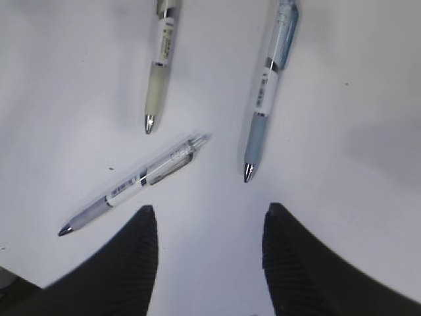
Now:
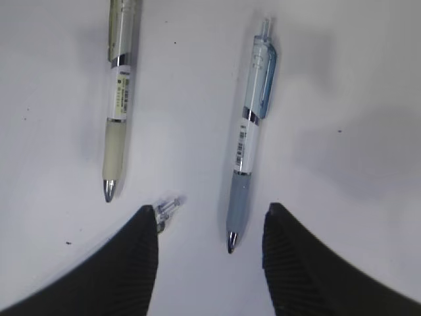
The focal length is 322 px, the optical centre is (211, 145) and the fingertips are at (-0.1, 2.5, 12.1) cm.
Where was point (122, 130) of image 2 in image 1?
[163, 73]
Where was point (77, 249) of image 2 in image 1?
[118, 174]
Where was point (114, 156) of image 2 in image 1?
[155, 94]
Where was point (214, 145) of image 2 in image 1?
[238, 90]
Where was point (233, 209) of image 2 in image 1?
[251, 144]
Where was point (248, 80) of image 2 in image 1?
[272, 34]
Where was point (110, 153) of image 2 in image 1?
[152, 92]
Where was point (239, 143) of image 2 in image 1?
[261, 88]
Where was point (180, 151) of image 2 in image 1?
[209, 95]
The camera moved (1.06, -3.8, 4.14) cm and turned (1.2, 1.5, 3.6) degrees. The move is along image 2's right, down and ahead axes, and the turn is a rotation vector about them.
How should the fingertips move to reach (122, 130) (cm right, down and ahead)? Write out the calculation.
Match in image 1: (163, 73)
Lens distortion: small
Corrected for the turn = (163, 73) rotated by (-1.2, -1.5, -3.6) degrees = (150, 83)
Parallax in y = 83 - 130 = -47 px
Pixels from centre = 83 - 145 = -62 px
Depth = (focal length * move down - pixels from centre * move ahead) / parallax = (322 * (-3.8) - (-62) * 4.14) / (-47) = (-1223.6 - (-256.68)) / (-47) = -966.92 / (-47) = 20.6 cm
Right of the camera = (x - centre x) * depth / focal length = (122 - 211) * 20.6 / 322 = -5.7 cm
Down from the camera = (y - centre y) * depth / focal length = (130 - 145) * 20.6 / 322 = -1.0 cm
Offset = (right, down, depth) - fingertips = (-5.7, -1.0, 20.6) - (-0.1, 2.5, 12.1) = (-5.6, -3.5, 8.5) cm
Between the fingers? no
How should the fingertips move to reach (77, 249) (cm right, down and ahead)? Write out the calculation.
Match in image 1: (118, 174)
Lens distortion: small
Corrected for the turn = (118, 174) rotated by (-1.2, -1.5, -3.6) degrees = (111, 187)
Parallax in y = 187 - 249 = -62 px
Pixels from centre = 187 - 145 = 42 px
Depth = (focal length * move down - pixels from centre * move ahead) / parallax = (322 * (-3.8) - 42 * 4.14) / (-62) = (-1223.6 - 173.88) / (-62) = -1397.48 / (-62) = 22.5 cm
Right of the camera ≈ -9.2 cm
Down from the camera ≈ 7.1 cm
Offset = (right, down, depth) - fingertips = (-9.2, 7.1, 22.5) - (-0.1, 2.5, 12.1) = (-9.1, 4.6, 10.4) cm
Between the fingers? no
